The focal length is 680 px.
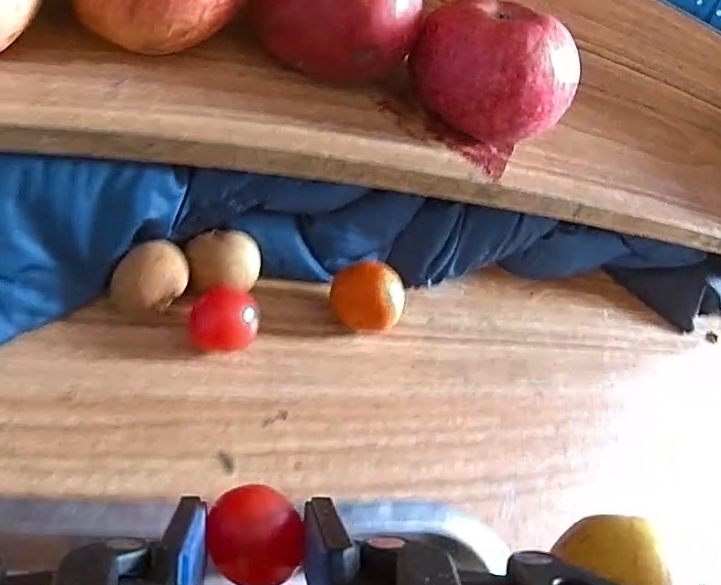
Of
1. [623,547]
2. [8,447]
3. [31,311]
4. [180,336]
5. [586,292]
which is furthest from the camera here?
[586,292]

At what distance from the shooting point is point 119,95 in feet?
0.716

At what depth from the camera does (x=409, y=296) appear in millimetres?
305

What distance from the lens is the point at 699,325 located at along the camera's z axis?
15.22 inches

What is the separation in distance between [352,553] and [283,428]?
13.4 centimetres

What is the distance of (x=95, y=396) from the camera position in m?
0.218

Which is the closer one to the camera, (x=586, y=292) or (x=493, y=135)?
(x=493, y=135)

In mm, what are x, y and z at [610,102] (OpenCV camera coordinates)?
(150, -112, 372)

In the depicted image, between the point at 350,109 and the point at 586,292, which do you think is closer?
the point at 350,109

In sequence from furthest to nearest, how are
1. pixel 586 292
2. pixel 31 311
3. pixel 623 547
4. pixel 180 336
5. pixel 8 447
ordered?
pixel 586 292, pixel 180 336, pixel 31 311, pixel 8 447, pixel 623 547

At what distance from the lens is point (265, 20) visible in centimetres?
24.5

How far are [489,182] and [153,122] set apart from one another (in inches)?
5.18

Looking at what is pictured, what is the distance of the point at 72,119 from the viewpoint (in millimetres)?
204

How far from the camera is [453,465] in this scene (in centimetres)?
25.7

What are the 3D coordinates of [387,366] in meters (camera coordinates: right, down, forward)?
(0.011, 0.030, 0.275)

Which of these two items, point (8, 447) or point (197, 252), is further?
point (197, 252)

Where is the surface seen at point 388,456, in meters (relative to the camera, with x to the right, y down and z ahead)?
(0.011, 0.061, 0.249)

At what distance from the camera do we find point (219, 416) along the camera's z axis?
23.2 centimetres

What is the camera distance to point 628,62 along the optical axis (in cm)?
36.0

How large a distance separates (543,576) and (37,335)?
19.7cm

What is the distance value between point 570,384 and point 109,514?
0.714 feet

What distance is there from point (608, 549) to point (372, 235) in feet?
0.545

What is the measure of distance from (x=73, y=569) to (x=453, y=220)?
240 millimetres
